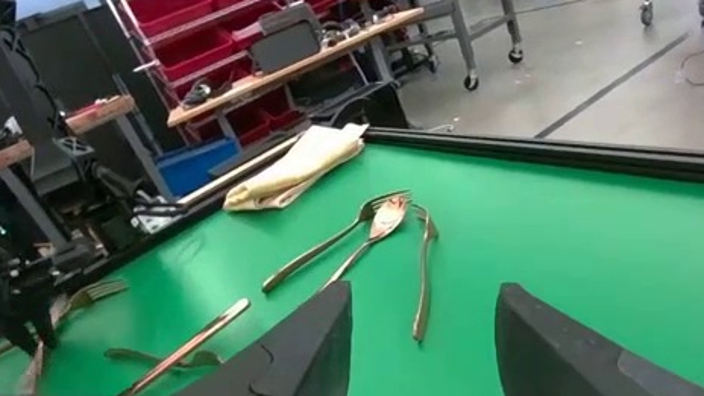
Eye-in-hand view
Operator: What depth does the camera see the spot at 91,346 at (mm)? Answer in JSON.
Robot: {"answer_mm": 513}
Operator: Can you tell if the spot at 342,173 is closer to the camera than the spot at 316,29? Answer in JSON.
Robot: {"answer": true}
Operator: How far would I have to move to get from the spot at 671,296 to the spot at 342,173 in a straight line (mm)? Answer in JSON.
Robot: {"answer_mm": 467}
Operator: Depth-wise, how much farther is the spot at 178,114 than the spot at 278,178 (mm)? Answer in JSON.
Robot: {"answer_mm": 2470}
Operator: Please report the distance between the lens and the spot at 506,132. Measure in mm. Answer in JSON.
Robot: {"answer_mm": 2950}
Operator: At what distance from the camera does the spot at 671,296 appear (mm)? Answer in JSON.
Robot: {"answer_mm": 273}
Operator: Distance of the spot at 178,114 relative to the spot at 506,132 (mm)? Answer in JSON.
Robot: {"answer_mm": 2039}
